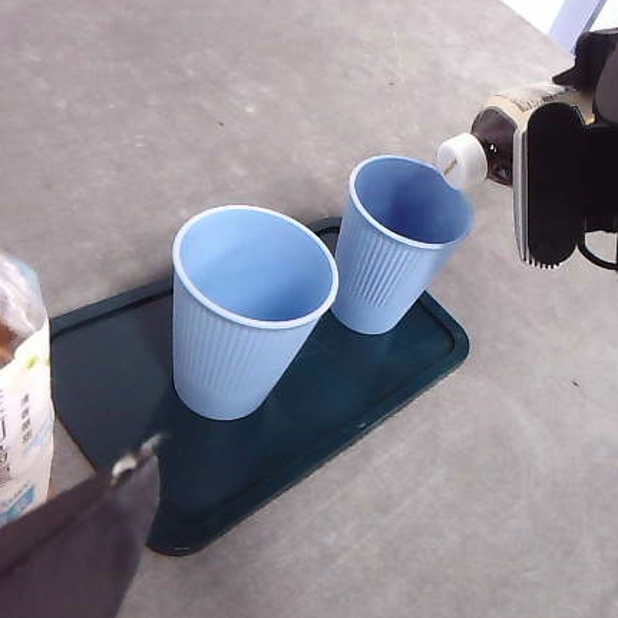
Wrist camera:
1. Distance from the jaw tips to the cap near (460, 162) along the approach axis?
Around 28.2 centimetres to go.
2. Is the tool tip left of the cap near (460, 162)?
yep
